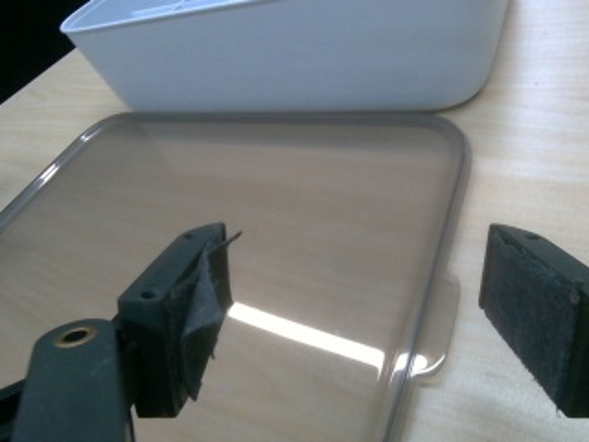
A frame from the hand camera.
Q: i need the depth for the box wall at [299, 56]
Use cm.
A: The camera is 23.8cm from the box wall at [299, 56].
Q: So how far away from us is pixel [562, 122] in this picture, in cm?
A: Roughly 19.6cm.
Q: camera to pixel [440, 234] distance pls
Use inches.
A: Approximately 7.1in.
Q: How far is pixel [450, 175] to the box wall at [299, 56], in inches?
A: That's roughly 4.5in.
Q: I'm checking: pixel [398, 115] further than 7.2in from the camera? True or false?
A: True
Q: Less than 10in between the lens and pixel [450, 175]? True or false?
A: True
